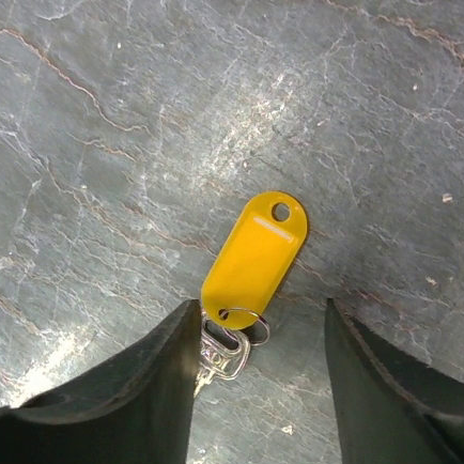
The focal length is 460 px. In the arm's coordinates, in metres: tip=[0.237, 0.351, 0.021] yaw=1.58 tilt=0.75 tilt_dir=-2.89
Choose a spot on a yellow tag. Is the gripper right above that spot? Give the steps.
Yellow tag: at (254, 260)
Spot straight below the gripper: (264, 309)
Error right in the image ≈ -0.003 m
Error up in the image ≈ 0.016 m
Image right, in the arm's axes = (cos(yaw), sin(yaw)) = (cos(1.58), sin(1.58)) = (-0.009, 1.000)
Image up, in the arm's axes = (-sin(yaw), cos(yaw)) = (-1.000, -0.009)
Move = error right × image right + error up × image up = -0.003 × (-0.009, 1.000) + 0.016 × (-1.000, -0.009) = (-0.016, -0.003) m
Target = tip + move = (0.237, 0.351) + (-0.016, -0.003) = (0.221, 0.348) m
Length of the move = √((-0.016)² + (-0.003)²) = 0.016 m
Lined up (within 0.02 m)? 0.016 < 0.02, so yes
